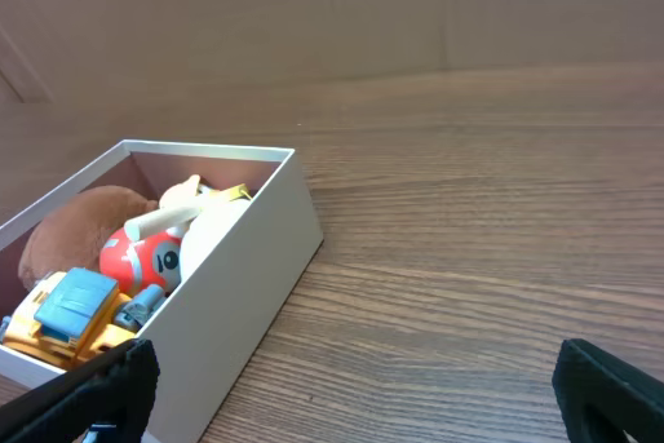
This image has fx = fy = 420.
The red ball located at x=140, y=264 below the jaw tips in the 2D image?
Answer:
no
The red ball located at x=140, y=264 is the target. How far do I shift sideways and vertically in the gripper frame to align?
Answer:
14.6cm to the left; 8.2cm down
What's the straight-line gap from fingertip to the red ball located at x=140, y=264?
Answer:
24.0cm
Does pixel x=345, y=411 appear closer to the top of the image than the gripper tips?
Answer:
no
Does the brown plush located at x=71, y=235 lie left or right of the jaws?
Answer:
left
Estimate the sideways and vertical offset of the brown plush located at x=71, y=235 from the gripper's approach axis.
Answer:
20.6cm to the left; 7.3cm down
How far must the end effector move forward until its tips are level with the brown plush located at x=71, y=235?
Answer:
19.7cm
